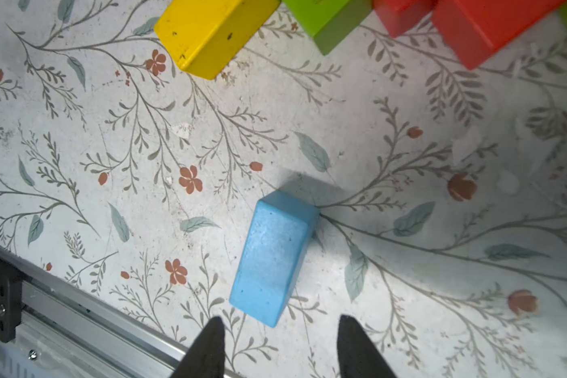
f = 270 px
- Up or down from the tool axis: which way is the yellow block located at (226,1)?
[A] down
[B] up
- B
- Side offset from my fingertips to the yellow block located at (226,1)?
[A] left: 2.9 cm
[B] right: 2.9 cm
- A
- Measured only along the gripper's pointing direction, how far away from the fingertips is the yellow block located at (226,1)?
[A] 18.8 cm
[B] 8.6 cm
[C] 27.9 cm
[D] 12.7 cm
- B
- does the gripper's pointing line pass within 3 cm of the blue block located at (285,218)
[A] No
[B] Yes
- B
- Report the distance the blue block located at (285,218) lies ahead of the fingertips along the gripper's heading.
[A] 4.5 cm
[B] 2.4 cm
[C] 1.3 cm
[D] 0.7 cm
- A
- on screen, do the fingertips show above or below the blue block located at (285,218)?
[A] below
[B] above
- A
